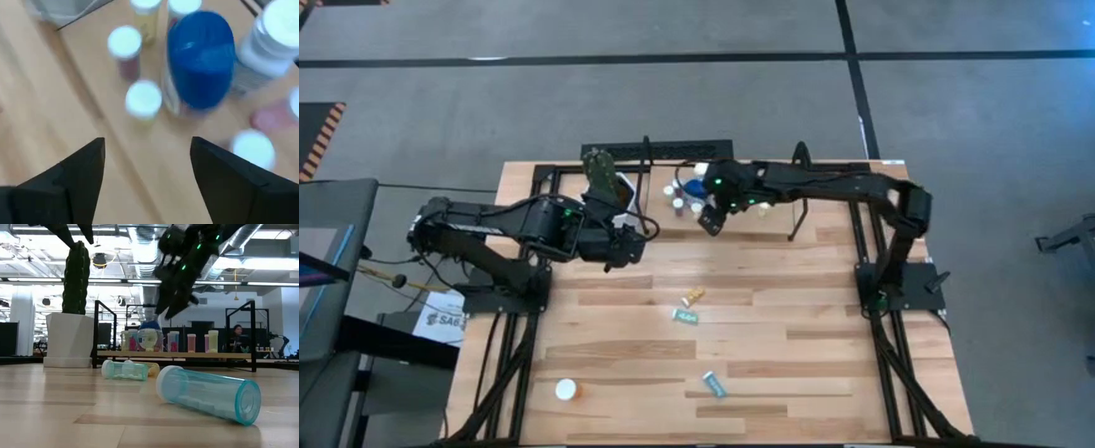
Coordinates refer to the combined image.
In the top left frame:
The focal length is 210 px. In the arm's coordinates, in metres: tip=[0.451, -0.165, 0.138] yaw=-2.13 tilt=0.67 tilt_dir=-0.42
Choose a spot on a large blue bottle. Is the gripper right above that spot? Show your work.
Large blue bottle: at (200, 59)
Spot straight below the gripper: (150, 158)
Error right in the image: about 0.033 m
Error up in the image: about 0.050 m
Image right, in the arm's axes = (cos(yaw), sin(yaw)) = (cos(-2.13), sin(-2.13)) = (-0.531, -0.848)
Image up, in the arm's axes = (-sin(yaw), cos(yaw)) = (0.848, -0.531)
Move = error right * image right + error up * image up = 0.033 * (-0.531, -0.848) + 0.050 * (0.848, -0.531) = (0.025, -0.055) m
Goal = tip + move = (0.451, -0.165) + (0.025, -0.055) = (0.476, -0.220) m
Length of the move = sqrt(0.025^2 + (-0.055)^2) = 0.060 m
Lined up (within 0.02 m)? 0.060 >= 0.02, so no
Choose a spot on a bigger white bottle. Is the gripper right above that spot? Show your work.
Bigger white bottle: at (279, 34)
Spot straight below the gripper: (150, 158)
Error right in the image: about 0.082 m
Error up in the image: about 0.068 m
Image right, in the arm's axes = (cos(yaw), sin(yaw)) = (cos(-2.13), sin(-2.13)) = (-0.531, -0.848)
Image up, in the arm's axes = (-sin(yaw), cos(yaw)) = (0.848, -0.531)
Move = error right * image right + error up * image up = 0.082 * (-0.531, -0.848) + 0.068 * (0.848, -0.531) = (0.014, -0.106) m
Goal = tip + move = (0.451, -0.165) + (0.014, -0.106) = (0.465, -0.271) m
Length of the move = sqrt(0.014^2 + (-0.106)^2) = 0.107 m
Lined up (within 0.02 m)? 0.107 >= 0.02, so no
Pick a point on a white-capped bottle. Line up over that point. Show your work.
White-capped bottle: at (142, 100)
Spot straight below the gripper: (150, 158)
Error right in the image: about -0.004 m
Error up in the image: about 0.037 m
Image right, in the arm's axes = (cos(yaw), sin(yaw)) = (cos(-2.13), sin(-2.13)) = (-0.531, -0.848)
Image up, in the arm's axes = (-sin(yaw), cos(yaw)) = (0.848, -0.531)
Move = error right * image right + error up * image up = -0.004 * (-0.531, -0.848) + 0.037 * (0.848, -0.531) = (0.033, -0.016) m
Goal = tip + move = (0.451, -0.165) + (0.033, -0.016) = (0.484, -0.181) m
Length of the move = sqrt(0.033^2 + (-0.016)^2) = 0.037 m
Lined up before the move (within 0.02 m)? 0.037 >= 0.02, so no
